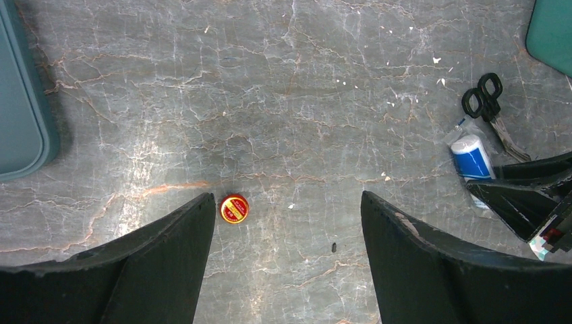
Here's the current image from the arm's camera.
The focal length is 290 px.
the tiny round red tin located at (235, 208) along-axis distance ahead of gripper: 5 cm
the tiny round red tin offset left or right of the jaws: 5 cm left
